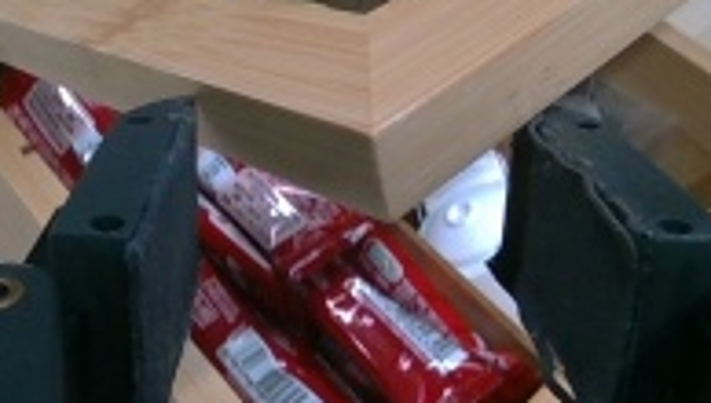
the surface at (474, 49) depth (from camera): 0.095 metres
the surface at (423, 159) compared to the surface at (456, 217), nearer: the surface at (423, 159)
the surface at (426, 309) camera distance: 0.214 metres
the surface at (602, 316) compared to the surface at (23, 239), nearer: the surface at (602, 316)
